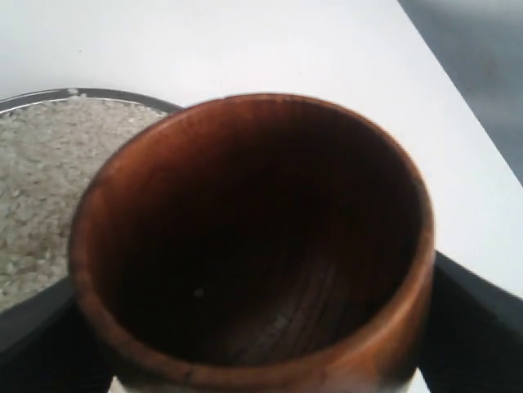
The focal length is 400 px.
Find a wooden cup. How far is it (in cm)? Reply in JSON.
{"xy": [252, 246], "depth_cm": 13.2}
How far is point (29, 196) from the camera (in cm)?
18.9
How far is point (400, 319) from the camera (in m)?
0.07
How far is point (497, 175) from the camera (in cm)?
41.4
